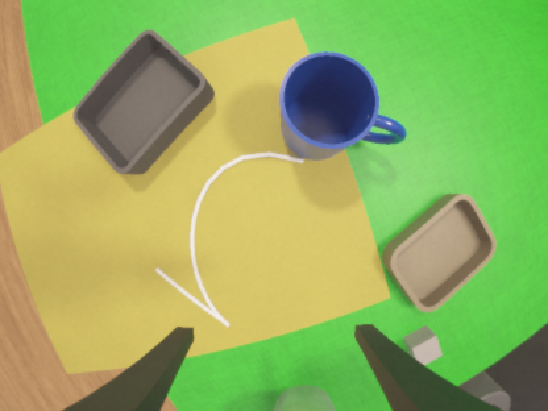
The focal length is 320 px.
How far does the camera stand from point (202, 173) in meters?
0.313

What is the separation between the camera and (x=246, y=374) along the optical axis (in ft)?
1.077

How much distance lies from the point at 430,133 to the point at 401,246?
0.403ft

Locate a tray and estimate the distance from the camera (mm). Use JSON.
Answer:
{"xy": [440, 250], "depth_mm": 310}

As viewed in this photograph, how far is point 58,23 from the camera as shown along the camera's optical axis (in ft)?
1.014

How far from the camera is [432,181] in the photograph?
0.309 metres

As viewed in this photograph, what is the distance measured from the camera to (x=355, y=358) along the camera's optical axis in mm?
323

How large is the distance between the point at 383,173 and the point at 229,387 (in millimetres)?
290

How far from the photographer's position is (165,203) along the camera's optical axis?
1.037ft

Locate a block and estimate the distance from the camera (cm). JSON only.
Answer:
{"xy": [423, 345], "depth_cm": 29.1}

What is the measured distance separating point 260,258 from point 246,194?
0.065m

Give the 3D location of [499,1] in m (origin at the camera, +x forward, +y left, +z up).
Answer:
(0.290, -0.297, 0.261)

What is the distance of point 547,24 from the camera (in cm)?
28.8

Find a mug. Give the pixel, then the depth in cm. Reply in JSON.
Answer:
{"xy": [332, 107], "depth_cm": 30.1}

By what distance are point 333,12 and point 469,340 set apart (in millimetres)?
408

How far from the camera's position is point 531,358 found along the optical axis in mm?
466

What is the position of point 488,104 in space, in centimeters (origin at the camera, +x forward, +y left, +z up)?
(30.1, -24.5, 11.2)
